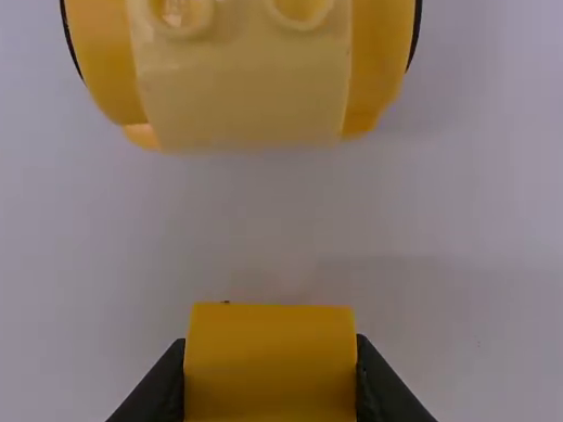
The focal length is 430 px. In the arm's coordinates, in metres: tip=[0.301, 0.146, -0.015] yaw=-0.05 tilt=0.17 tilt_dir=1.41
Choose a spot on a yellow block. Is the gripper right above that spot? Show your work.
Yellow block: pixel (268, 373)
Where the gripper would land: (268, 361)
Error right in the picture ≈ 0.000 m
Error up in the picture ≈ 0.007 m (measured parallel to the ground, though from here the point appears below the landing spot)
Picture right, in the arm's axes = (cos(yaw), sin(yaw)) = (cos(-0.05), sin(-0.05)) = (0.999, -0.050)
Picture up, in the arm's axes = (-sin(yaw), cos(yaw)) = (0.050, 0.999)
Move = error right × picture right + error up × picture up = 0.000 × (0.999, -0.050) + 0.007 × (0.050, 0.999) = (0.000, 0.007) m
Target = tip + move = (0.301, 0.146) + (0.000, 0.007) = (0.301, 0.153) m
Distance to move = √(0.000² + 0.007²) = 0.007 m
Lined up (within 0.02 m)? 0.007 < 0.02, so yes
